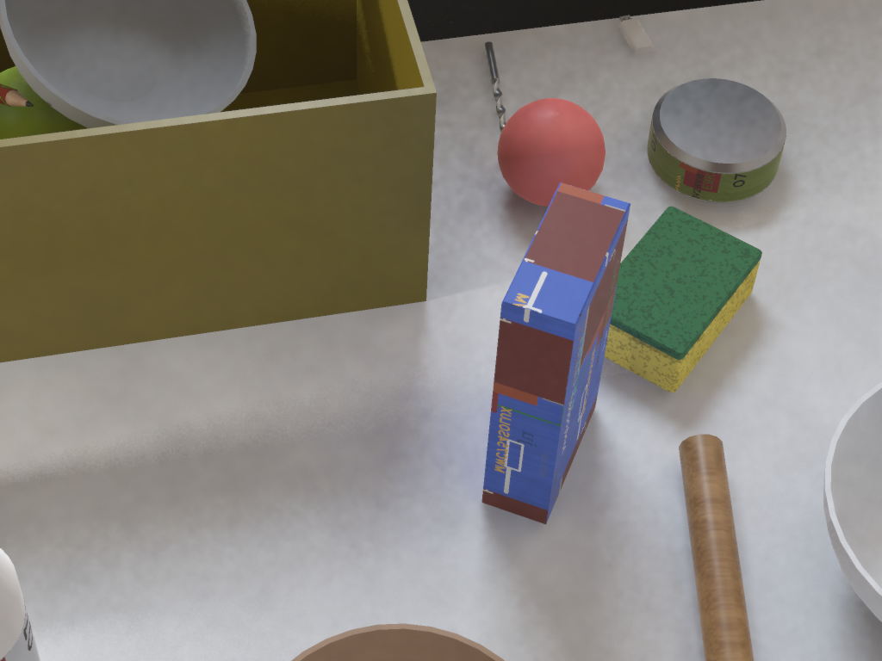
Of the can @ (716, 140) and the point at (523, 487), the one nearer the lens is the point at (523, 487).
Of the point at (801, 31) and the box @ (552, 350), the one nearer the lens is the box @ (552, 350).
Of the point at (519, 132) and the point at (603, 294), the one nearer the lens is the point at (603, 294).
Measured from the camera, the sponge @ (677, 297) is 1042 mm away.
In this image, the depth of the point at (220, 39) is roughly 1030 mm.
